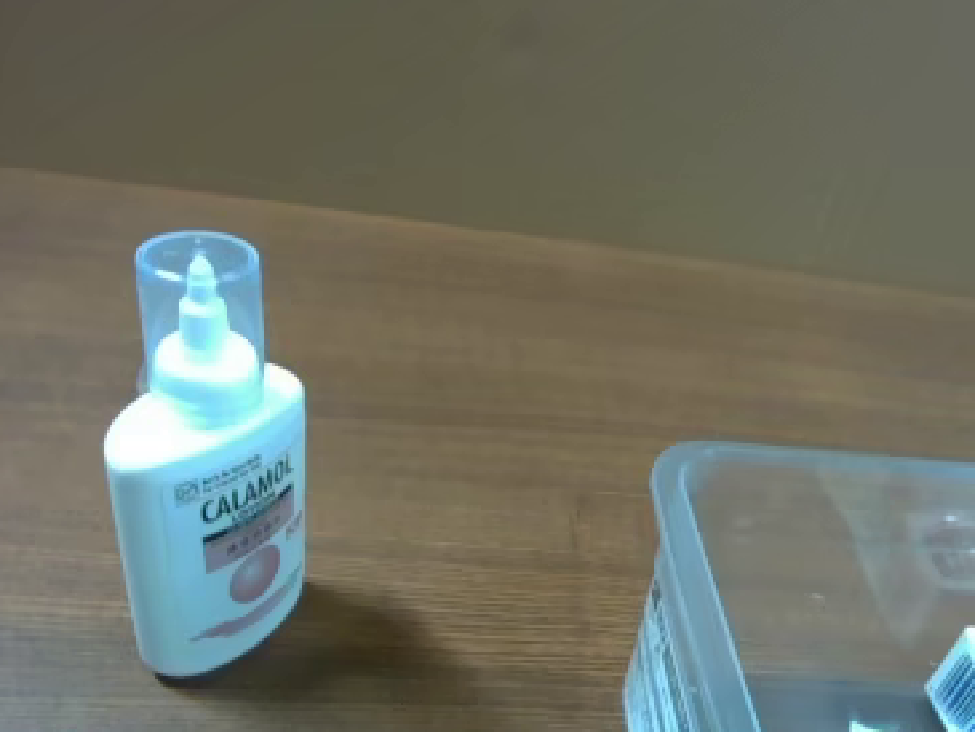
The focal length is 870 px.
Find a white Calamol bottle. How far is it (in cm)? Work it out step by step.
Position in the image: (207, 439)
Endpoints: (108, 468), (303, 461)
Size in the image = √((303 − 108)² + (468 − 461)²) = 195 px
Actual size ≈ 5.5 cm
Distance from the camera = focal length × actual size / size in the image = 870 × 5.5 / 195 = 24.5 cm
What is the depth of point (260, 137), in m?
0.546
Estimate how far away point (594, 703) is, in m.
0.299
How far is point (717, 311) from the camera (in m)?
0.551
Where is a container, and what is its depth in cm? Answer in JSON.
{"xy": [834, 559], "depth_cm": 28.0}
